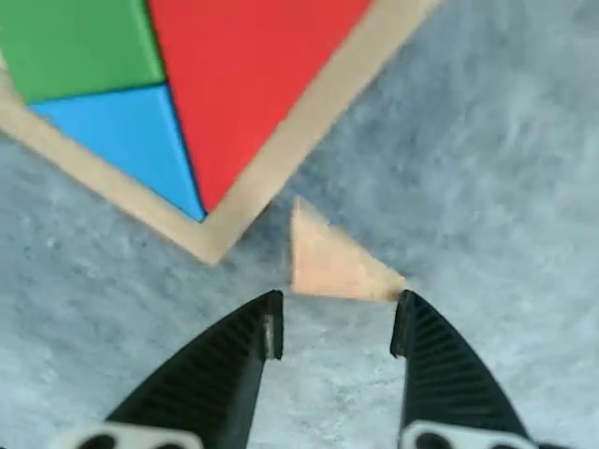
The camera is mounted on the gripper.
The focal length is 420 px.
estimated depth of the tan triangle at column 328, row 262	4.8 inches
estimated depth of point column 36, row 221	4.9 inches
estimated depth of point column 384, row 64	3.8 inches
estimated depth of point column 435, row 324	4.2 inches
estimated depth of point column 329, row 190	4.4 inches
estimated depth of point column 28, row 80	3.7 inches
